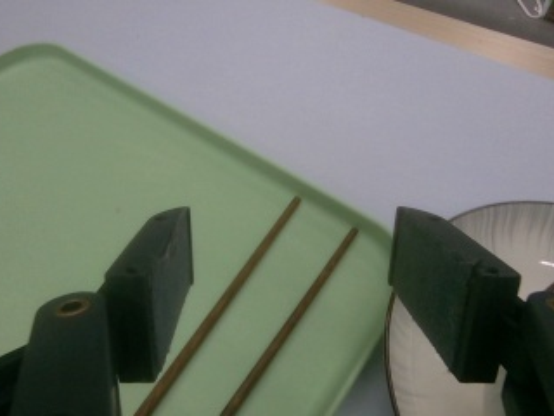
Find a bowl. Give the pixel, then the depth in cm. Not visible? Then just say NOT_FOUND. (516, 231), 20.0 cm
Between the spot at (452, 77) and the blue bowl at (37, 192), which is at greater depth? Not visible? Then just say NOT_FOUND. NOT_FOUND
How far from the spot at (49, 368) is the chopsticks at (234, 286)? Not visible? Then just say NOT_FOUND. Looks like 14.8 cm.
